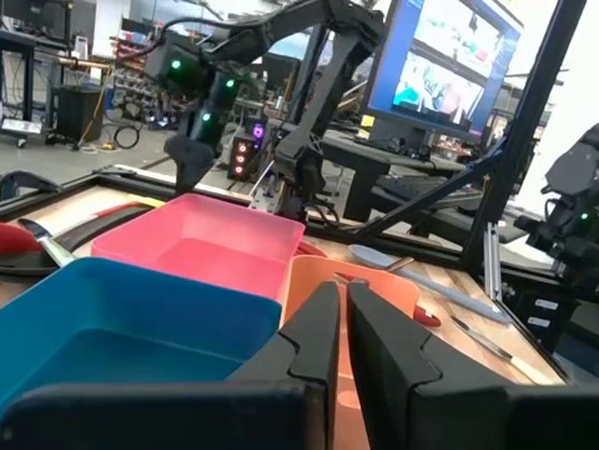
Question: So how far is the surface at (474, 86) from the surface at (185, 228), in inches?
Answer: About 35.1 inches.

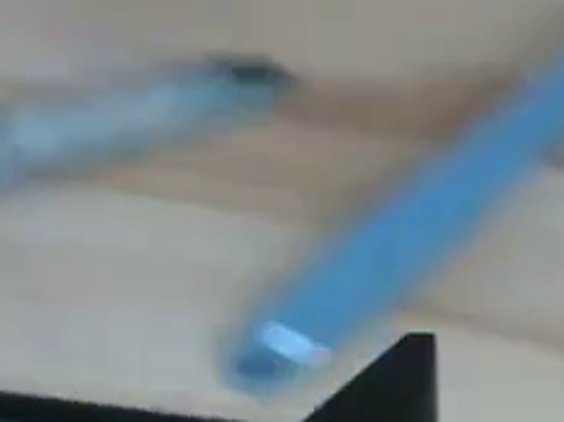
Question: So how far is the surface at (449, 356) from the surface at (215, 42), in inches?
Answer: About 4.2 inches.

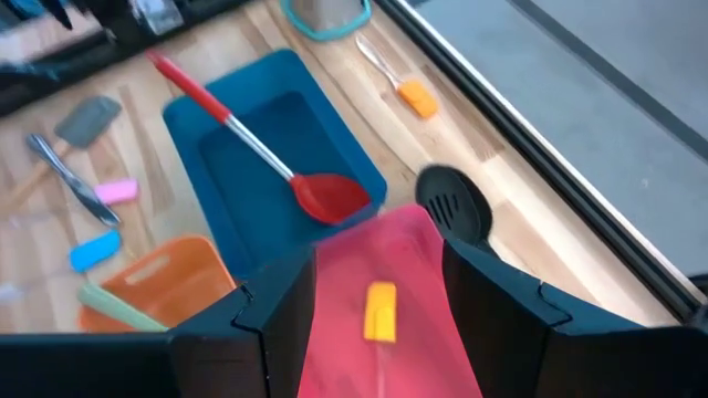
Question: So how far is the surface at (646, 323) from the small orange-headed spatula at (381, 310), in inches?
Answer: About 10.8 inches.

